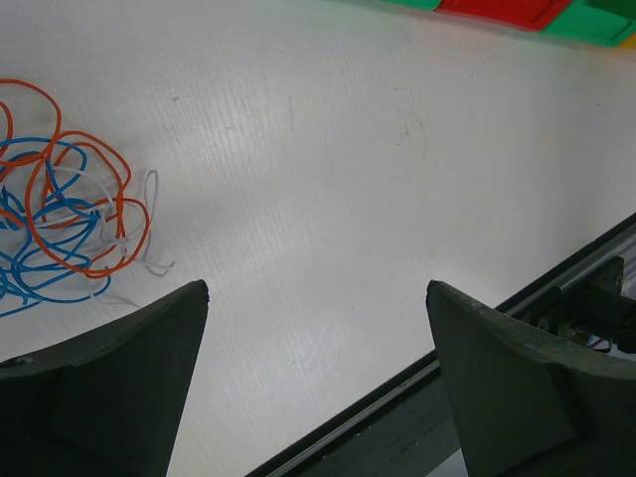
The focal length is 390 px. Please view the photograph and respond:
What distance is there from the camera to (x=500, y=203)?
1.336ft

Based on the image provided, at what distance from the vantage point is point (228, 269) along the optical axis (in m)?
0.280

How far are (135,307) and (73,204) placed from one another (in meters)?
0.080

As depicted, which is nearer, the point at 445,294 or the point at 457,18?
the point at 445,294

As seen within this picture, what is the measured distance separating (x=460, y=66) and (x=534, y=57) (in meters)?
0.100

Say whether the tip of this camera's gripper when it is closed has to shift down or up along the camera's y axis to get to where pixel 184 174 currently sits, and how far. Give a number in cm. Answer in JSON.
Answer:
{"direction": "up", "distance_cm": 6.2}

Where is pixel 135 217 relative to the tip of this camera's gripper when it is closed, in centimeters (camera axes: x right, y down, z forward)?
(-11.3, -3.4, 9.1)

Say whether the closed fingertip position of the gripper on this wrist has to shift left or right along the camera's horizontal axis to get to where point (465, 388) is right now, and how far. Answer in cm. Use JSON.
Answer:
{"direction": "right", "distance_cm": 4.3}

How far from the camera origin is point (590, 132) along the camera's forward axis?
454mm

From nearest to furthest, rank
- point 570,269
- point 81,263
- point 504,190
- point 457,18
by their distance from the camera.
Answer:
point 81,263, point 457,18, point 504,190, point 570,269

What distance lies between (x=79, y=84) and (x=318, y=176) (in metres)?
0.159

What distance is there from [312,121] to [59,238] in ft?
0.584

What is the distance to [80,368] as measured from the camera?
0.071 m

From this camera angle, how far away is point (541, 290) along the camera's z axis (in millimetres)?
493

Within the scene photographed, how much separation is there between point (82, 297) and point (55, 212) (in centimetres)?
5.4

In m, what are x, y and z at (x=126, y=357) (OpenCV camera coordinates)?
(-0.044, 0.025, 0.088)

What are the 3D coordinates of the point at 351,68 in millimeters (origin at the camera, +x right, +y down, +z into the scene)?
(22, -129, 284)

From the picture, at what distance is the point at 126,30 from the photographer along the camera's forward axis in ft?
0.699

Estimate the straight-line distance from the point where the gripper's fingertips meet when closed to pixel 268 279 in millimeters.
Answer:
153

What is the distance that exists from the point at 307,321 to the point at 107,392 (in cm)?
25.0

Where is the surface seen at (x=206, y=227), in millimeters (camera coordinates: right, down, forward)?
(-77, -12, 264)

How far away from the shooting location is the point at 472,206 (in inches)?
15.22

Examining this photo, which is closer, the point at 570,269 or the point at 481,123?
the point at 481,123

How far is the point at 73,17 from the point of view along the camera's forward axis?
0.658 ft

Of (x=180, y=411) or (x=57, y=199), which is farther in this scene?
(x=57, y=199)

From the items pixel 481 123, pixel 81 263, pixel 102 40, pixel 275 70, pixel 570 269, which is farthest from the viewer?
pixel 570 269

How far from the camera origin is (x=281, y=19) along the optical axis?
25.2cm
